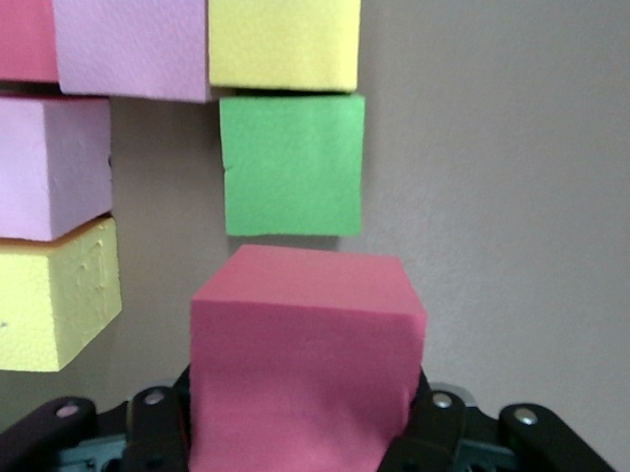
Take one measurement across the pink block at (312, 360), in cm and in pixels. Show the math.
True size: about 5.7 cm
Edge pixels: (191, 359), (419, 361)
Apparent size = sqrt((419 - 191)^2 + (361 - 359)^2) = 228 px
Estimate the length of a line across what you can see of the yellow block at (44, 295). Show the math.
True size: about 6.0 cm
Edge pixels: (44, 243), (44, 370)
Apparent size = 370 - 243 = 127 px
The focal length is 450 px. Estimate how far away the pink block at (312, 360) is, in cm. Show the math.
Depth = focal length * true size / apparent size = 450 * 5.7 / 228 = 11.2 cm
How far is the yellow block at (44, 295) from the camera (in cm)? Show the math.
Depth = focal length * true size / apparent size = 450 * 6.0 / 127 = 21.3 cm
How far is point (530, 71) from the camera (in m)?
0.234
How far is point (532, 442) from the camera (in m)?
0.097
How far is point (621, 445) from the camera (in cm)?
28.5
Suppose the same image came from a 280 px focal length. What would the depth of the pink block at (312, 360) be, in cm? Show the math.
Depth = focal length * true size / apparent size = 280 * 5.7 / 228 = 7.0 cm
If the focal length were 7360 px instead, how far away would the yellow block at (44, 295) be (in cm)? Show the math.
Depth = focal length * true size / apparent size = 7360 * 6.0 / 127 = 347.7 cm
